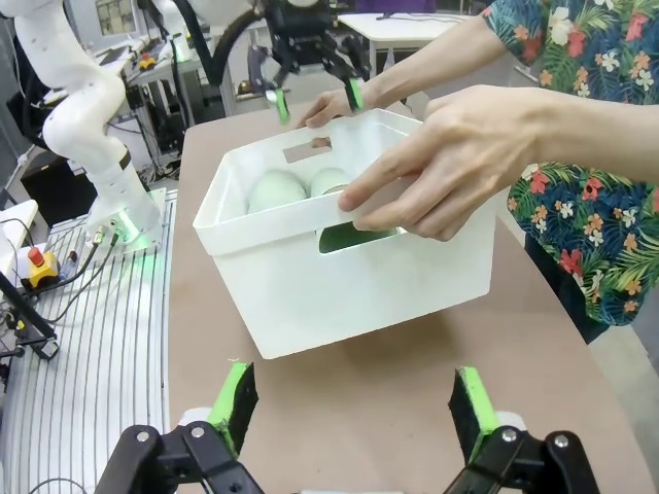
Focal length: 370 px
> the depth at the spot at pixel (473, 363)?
46.0 cm
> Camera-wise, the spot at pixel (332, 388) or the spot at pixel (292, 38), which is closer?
the spot at pixel (292, 38)
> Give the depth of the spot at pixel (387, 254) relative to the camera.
32.6 cm
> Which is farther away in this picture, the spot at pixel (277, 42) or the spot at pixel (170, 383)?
the spot at pixel (170, 383)
